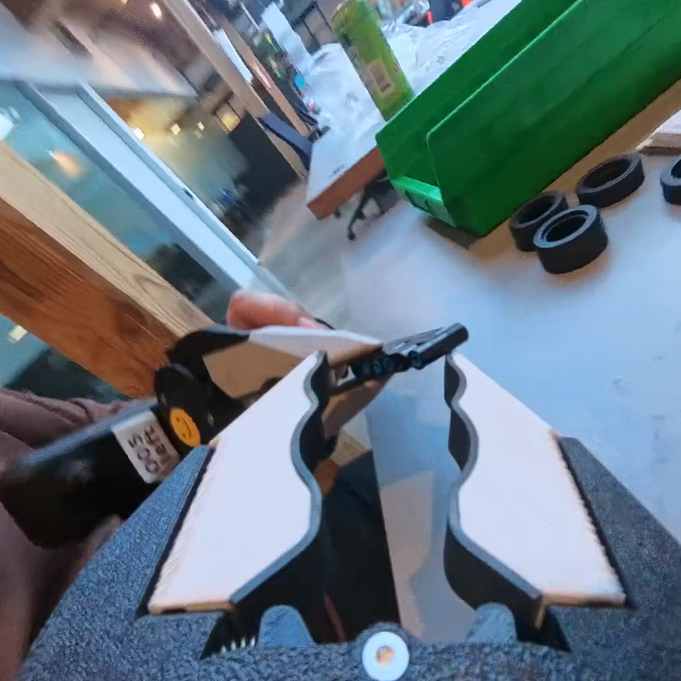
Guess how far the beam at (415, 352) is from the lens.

143 mm

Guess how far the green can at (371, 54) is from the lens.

636 mm

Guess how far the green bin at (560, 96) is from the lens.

335 mm

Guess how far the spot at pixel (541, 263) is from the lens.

281 mm

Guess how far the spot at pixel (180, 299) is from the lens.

941 mm

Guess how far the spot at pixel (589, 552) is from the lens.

60 mm

